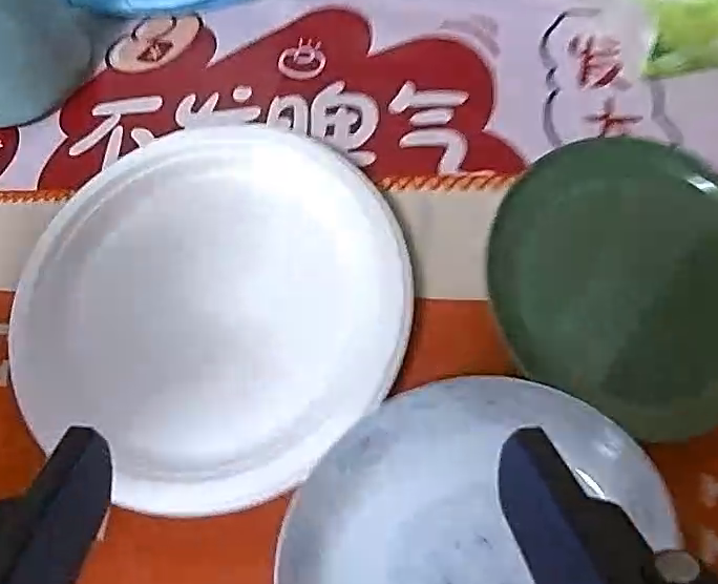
For the spot at (534, 224) versus the spot at (46, 582), closer to the camera is the spot at (46, 582).
In this image, the depth of the spot at (464, 258) is roughly 35.2 cm.
The distance from the camera to the spot at (236, 480) is 29.4 cm.
